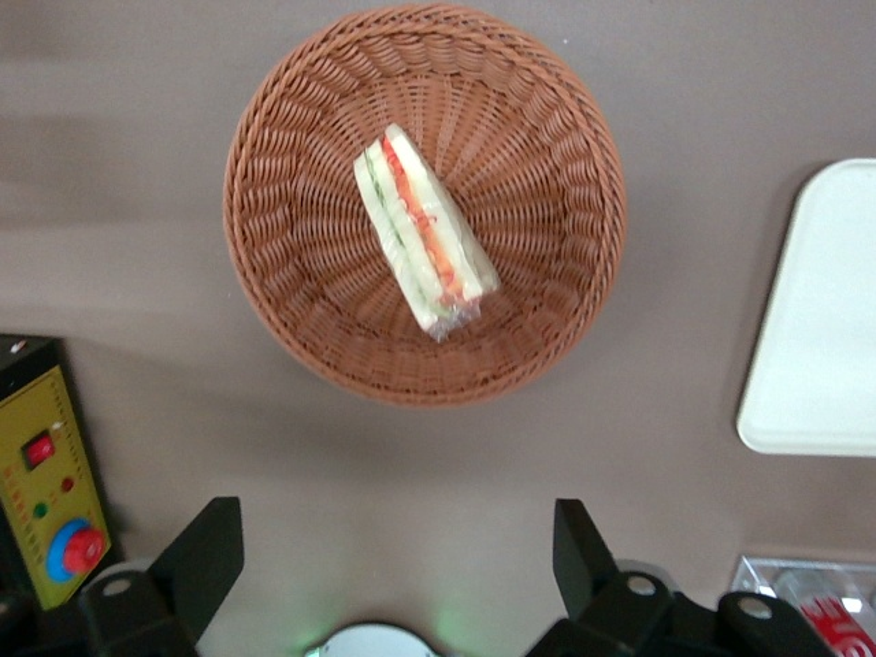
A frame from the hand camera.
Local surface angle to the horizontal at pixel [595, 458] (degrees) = 0
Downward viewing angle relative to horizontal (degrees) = 66
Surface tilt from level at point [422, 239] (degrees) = 43
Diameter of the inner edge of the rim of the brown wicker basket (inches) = 11
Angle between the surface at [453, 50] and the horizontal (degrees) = 65
